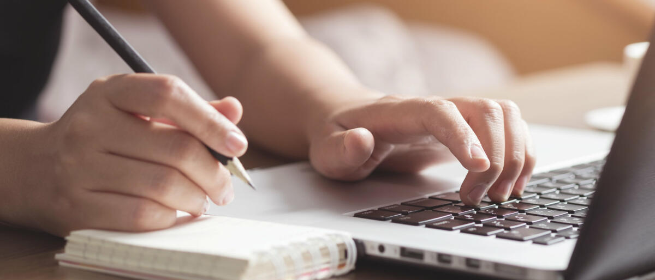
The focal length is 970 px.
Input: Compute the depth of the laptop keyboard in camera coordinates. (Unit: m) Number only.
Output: 0.719
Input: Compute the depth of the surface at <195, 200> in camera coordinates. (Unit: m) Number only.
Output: 0.686
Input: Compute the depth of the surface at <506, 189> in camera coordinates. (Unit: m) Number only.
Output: 0.768
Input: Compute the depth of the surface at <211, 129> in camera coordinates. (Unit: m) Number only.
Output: 0.651
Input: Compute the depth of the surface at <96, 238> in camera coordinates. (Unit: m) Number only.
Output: 0.657
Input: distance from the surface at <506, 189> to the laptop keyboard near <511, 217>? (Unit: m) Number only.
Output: 0.052
